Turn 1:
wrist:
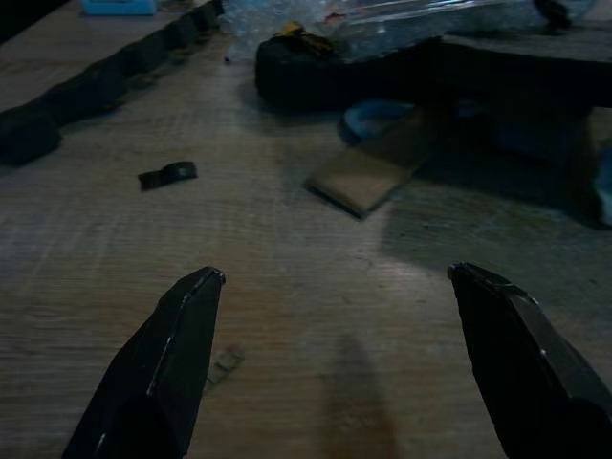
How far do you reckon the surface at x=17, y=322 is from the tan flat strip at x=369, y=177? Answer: I'd say 0.156 metres.
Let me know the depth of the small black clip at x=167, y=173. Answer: I'd say 0.200 metres.
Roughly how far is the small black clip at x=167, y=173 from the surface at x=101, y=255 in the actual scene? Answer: About 0.057 metres, straight-line.
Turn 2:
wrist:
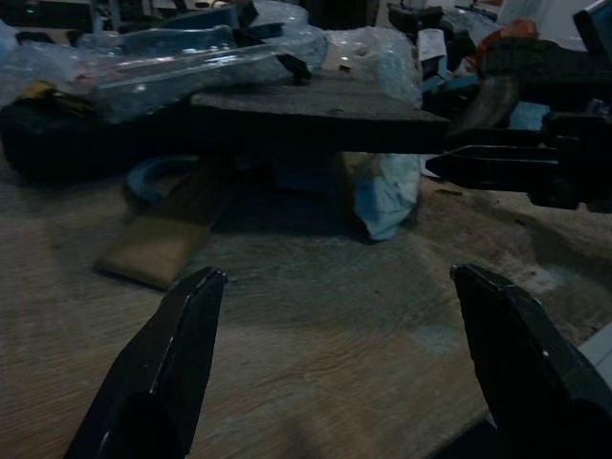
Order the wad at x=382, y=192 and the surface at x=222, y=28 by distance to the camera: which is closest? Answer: Closer: the wad at x=382, y=192
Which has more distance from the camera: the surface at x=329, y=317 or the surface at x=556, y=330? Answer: It would be the surface at x=329, y=317.
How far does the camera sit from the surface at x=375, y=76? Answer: That's 0.416 metres.
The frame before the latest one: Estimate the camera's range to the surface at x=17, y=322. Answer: Somewhere near 0.136 metres.
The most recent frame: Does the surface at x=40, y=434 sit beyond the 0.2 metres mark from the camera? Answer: No
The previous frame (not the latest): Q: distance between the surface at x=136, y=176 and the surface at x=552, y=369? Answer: approx 0.198 metres
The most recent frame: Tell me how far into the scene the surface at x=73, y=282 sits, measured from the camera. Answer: It's about 0.169 metres away.
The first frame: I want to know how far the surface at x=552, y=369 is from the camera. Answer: About 0.066 metres from the camera.
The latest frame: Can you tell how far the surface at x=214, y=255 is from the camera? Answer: 0.196 metres.
